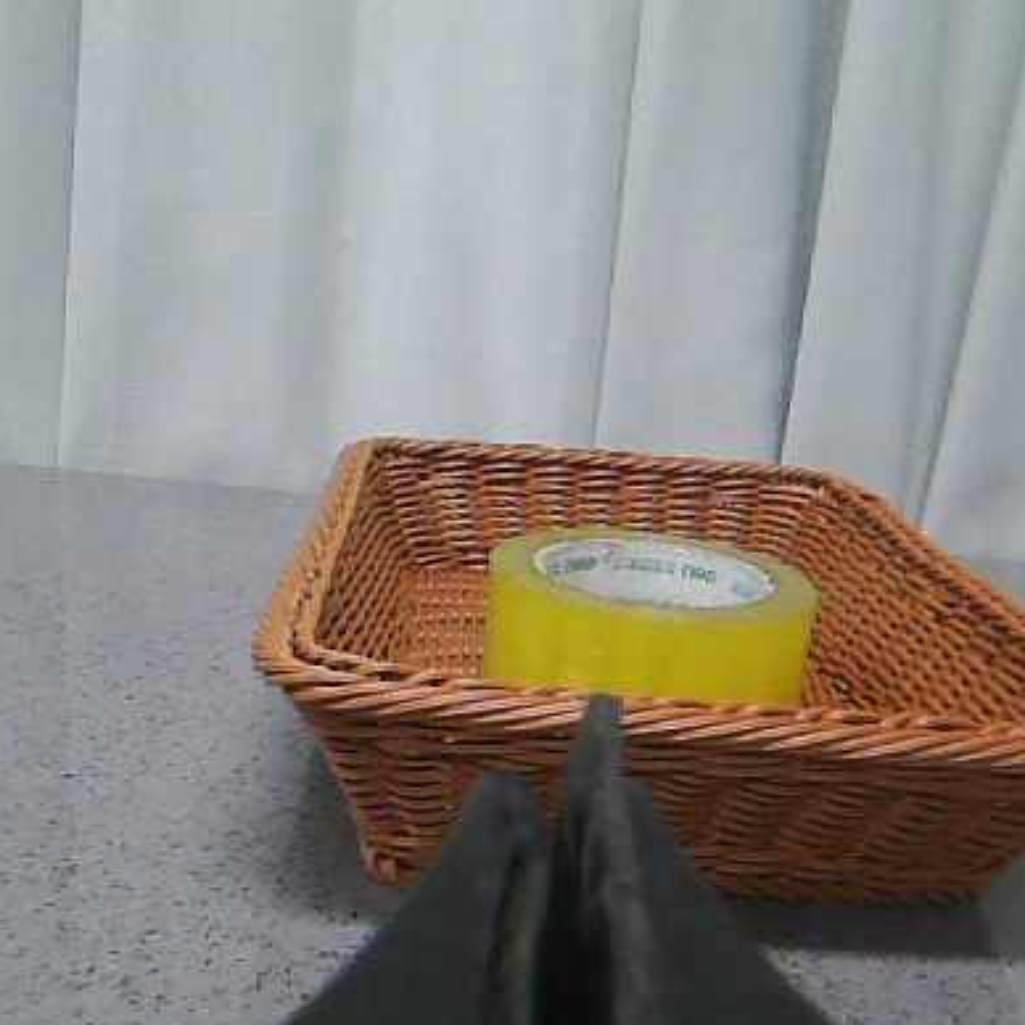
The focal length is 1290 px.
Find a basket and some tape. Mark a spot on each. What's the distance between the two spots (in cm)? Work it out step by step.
Basket: pixel (952, 733), depth ≈ 31.5 cm
Tape: pixel (600, 608), depth ≈ 39.2 cm
Offset in the image plane ≈ 8.8 cm
Depth offset = 39.2 - 31.5 = 7.7 cm
Total distance = √(offset in the image plane² + depth offset²) = √(8.8² + 7.7²) = 11.7 cm
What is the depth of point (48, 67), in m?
0.705
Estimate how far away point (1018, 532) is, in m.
0.829
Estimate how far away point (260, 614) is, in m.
0.561
